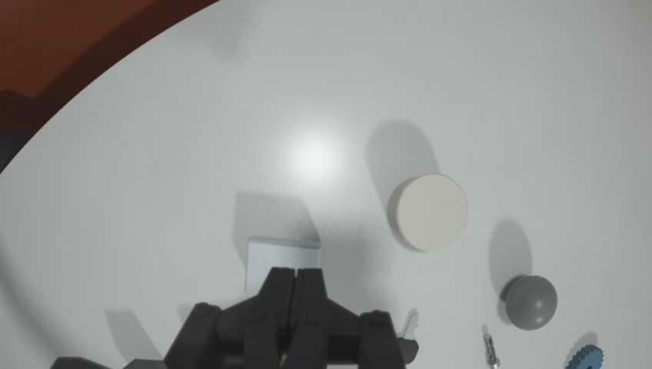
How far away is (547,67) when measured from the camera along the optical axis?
0.634ft

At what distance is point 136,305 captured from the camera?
181 millimetres

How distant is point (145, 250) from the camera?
0.18 meters

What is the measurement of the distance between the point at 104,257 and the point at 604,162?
1.433 feet

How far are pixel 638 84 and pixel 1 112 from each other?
84.1 centimetres

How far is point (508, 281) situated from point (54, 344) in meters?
0.41

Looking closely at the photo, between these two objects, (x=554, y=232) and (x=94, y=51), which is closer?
(x=554, y=232)

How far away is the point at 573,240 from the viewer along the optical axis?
18.5 cm

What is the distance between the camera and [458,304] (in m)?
0.18

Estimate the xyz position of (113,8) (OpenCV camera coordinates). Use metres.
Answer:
(-0.254, -0.211, 0.247)

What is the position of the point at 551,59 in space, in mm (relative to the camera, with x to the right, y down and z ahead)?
(200, -111, 194)

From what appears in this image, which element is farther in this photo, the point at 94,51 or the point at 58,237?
the point at 94,51

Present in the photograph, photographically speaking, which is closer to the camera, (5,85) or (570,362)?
(570,362)

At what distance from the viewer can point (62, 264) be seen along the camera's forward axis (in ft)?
0.60

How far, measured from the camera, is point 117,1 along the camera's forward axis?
24.3cm

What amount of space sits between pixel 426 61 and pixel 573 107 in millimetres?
146

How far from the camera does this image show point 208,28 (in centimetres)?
19.3
